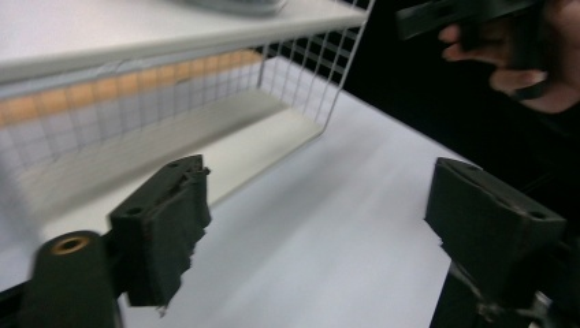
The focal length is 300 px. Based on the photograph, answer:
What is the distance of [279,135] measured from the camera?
454mm

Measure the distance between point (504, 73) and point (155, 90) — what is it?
1.536 feet

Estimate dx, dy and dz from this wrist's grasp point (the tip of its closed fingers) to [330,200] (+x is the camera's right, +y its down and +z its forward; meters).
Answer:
(0.044, 0.041, 0.284)

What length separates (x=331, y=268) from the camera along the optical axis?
1.049 feet

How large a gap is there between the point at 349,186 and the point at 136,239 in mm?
382

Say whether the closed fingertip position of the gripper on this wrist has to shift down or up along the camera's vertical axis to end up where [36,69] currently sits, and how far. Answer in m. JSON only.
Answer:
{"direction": "up", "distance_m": 0.050}

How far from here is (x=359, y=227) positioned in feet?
1.227

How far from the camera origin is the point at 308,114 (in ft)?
1.768

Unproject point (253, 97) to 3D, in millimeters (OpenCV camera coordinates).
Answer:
(-64, -117, 521)

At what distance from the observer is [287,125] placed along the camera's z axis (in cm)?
48.1

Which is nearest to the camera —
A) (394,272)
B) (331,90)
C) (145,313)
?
(145,313)

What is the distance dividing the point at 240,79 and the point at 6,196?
39.7 centimetres

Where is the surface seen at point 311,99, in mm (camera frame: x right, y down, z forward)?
(41, -129, 586)

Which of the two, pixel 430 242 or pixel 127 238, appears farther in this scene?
pixel 430 242

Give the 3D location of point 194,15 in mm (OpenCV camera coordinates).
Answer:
(-71, -111, 220)

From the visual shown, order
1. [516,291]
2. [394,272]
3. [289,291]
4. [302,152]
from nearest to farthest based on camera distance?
[516,291] < [289,291] < [394,272] < [302,152]

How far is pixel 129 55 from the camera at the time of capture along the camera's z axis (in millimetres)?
161

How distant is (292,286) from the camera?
0.965ft

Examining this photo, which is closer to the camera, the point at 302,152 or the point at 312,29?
the point at 312,29

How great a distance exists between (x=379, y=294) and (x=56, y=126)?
0.431m

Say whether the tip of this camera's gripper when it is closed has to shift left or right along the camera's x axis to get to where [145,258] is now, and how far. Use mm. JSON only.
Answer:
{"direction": "left", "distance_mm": 42}

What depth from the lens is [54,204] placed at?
0.922 feet

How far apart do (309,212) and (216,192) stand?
0.116m

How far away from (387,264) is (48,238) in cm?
33.8

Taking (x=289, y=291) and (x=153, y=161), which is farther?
(x=153, y=161)

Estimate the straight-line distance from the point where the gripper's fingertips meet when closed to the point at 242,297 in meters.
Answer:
0.205

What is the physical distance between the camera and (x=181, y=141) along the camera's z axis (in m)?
0.391
